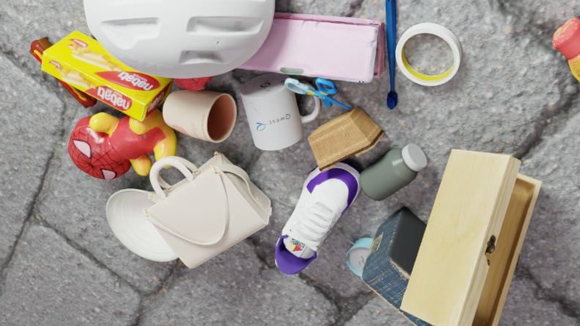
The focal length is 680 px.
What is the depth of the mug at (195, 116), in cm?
115.0
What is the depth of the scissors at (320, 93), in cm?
104.1
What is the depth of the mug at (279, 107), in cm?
108.5
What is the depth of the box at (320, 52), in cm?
101.1
